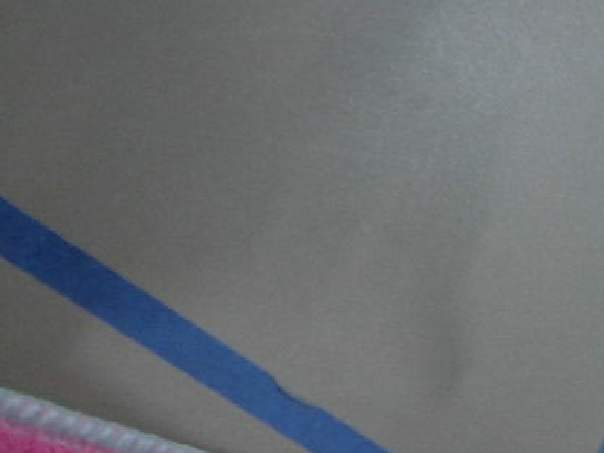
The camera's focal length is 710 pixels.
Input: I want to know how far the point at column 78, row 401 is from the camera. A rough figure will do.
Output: Around 6 in
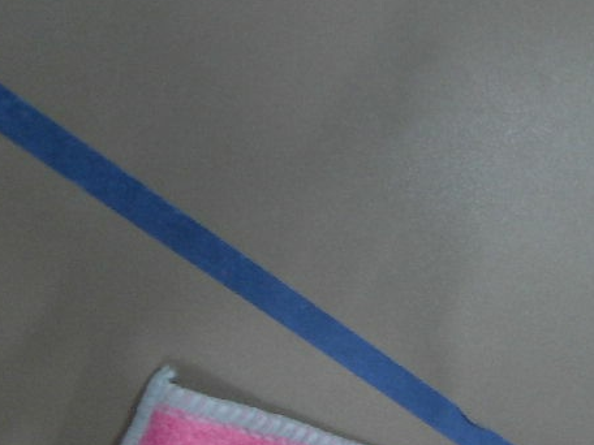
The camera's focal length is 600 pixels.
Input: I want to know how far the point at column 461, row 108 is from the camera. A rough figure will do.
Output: Around 8 in
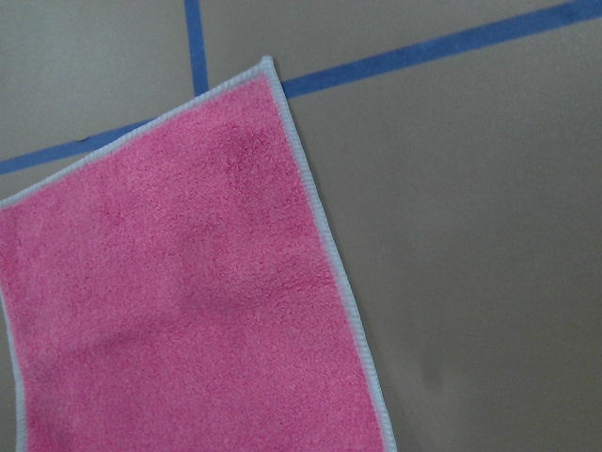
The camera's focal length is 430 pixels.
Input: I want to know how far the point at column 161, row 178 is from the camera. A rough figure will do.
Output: Around 10 in
